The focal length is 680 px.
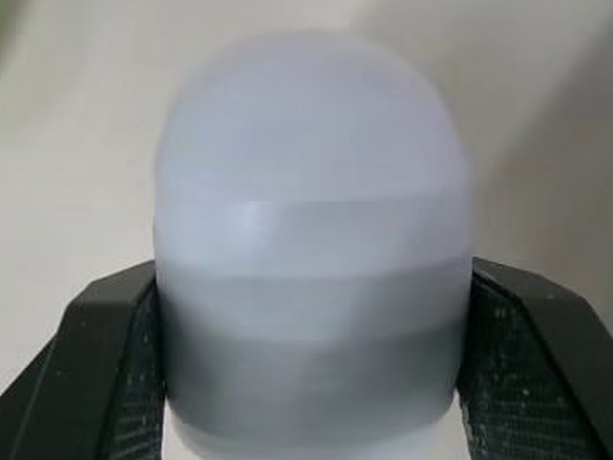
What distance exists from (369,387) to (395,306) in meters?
0.01

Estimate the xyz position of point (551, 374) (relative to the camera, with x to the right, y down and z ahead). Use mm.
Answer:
(24, 14, 69)

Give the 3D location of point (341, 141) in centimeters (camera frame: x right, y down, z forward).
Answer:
(0.4, -1.0, 8.0)

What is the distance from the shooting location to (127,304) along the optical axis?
0.252 feet

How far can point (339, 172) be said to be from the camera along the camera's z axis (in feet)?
0.26

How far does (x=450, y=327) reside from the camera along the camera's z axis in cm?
8.6

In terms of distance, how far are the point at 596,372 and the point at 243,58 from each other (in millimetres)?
55

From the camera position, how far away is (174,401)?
8.8 centimetres

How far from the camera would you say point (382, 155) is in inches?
3.18

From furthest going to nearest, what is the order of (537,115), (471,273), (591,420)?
(537,115)
(471,273)
(591,420)

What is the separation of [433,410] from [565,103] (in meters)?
0.08

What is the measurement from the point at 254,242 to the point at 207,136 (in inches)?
0.59

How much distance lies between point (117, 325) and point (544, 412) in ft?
0.15

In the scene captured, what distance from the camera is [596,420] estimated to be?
0.06m

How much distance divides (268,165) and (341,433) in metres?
0.03

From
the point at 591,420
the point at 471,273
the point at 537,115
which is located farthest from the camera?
the point at 537,115

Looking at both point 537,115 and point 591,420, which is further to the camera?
point 537,115

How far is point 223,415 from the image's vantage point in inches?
3.31

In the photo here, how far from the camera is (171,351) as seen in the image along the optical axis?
0.09m

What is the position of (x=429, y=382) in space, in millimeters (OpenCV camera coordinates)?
(15, 19, 87)

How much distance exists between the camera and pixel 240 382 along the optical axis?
0.269 feet
